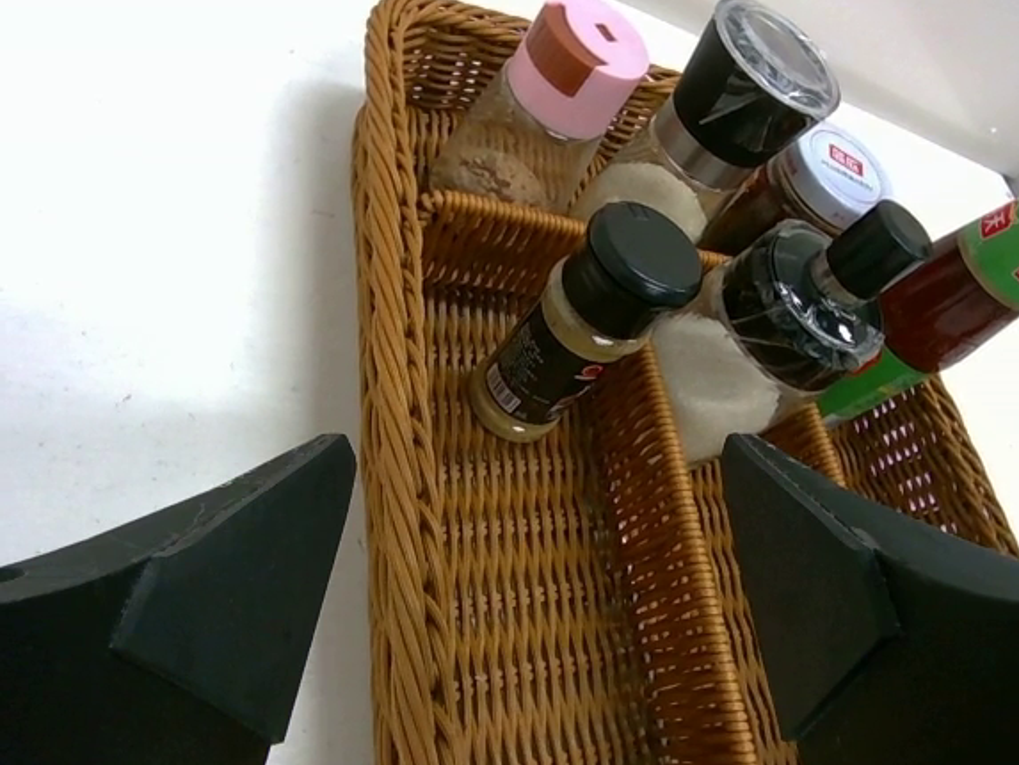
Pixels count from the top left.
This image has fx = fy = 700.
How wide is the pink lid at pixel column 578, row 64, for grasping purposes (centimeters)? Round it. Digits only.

4

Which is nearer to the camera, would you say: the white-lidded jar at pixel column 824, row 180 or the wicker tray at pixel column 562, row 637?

wicker tray

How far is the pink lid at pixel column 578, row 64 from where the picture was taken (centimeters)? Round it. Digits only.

25

